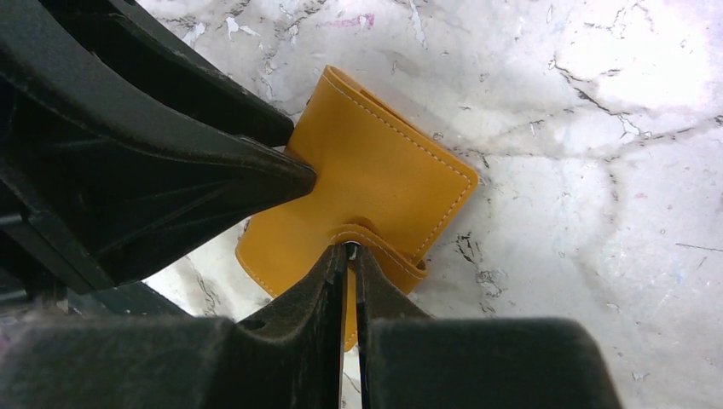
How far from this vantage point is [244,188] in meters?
0.130

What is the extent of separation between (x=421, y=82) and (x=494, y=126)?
33 mm

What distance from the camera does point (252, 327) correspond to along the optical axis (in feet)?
0.231

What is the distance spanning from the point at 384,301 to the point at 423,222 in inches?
2.30

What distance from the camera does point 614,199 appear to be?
0.125 metres

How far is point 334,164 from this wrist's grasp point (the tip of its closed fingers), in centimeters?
3.7

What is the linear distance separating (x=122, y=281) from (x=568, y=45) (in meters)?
0.165

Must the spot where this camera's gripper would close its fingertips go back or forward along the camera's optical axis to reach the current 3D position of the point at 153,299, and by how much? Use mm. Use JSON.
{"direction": "forward", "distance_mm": 102}

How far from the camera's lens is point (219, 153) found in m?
0.106

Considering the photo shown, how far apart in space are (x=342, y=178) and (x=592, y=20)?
100 millimetres

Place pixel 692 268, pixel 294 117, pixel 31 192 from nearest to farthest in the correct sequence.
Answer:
1. pixel 31 192
2. pixel 692 268
3. pixel 294 117

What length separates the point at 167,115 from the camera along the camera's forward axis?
3.70 inches

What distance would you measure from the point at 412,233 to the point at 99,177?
102 mm

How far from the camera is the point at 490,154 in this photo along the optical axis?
0.139 m

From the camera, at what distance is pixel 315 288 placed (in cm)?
9.7

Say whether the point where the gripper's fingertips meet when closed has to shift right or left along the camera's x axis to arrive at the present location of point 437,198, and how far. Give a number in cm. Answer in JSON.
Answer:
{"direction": "right", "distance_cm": 3.3}

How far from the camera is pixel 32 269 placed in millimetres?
100

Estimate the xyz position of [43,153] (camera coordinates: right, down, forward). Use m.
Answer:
(-0.070, -0.012, 0.080)

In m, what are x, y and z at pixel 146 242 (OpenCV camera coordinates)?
(-0.075, 0.012, 0.126)

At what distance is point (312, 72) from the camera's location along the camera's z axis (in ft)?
0.529

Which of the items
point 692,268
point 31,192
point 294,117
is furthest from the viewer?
point 294,117

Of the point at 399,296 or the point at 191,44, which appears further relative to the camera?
the point at 191,44

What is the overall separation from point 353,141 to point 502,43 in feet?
0.208

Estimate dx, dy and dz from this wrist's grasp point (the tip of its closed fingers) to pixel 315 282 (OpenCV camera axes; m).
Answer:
(-0.008, 0.002, -0.048)

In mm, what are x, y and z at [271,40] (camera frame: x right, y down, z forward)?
(-42, -75, 166)

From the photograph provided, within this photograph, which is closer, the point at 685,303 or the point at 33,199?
the point at 33,199
